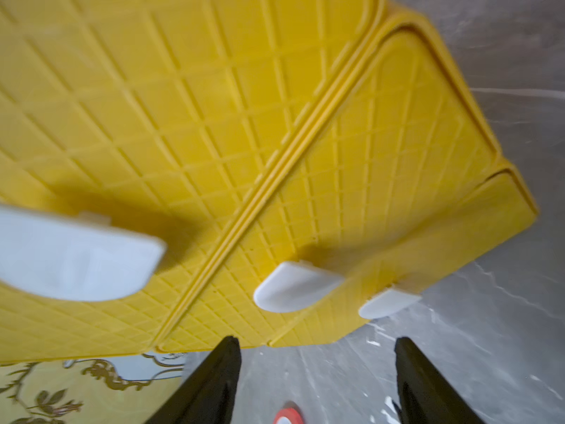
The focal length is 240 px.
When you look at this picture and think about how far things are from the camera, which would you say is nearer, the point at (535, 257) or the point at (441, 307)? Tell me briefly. The point at (535, 257) is closer.
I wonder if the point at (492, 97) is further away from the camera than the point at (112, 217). Yes.
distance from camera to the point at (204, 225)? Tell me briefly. I'd say 8.1 cm.
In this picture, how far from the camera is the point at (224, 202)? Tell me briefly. 7.5 cm, roughly.
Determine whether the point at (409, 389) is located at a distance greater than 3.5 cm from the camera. Yes.
